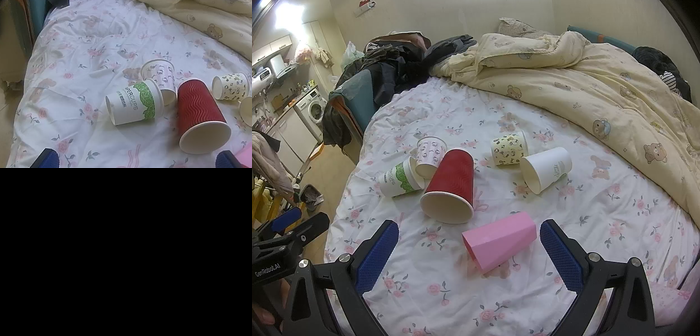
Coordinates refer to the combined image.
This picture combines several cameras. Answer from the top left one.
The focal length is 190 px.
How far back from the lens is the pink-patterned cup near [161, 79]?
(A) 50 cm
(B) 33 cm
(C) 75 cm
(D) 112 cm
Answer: B
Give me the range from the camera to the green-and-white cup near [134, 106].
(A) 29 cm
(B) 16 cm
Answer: A
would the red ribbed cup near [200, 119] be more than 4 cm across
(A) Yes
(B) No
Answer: A
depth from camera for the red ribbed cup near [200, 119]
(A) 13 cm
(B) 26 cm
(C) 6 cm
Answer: B
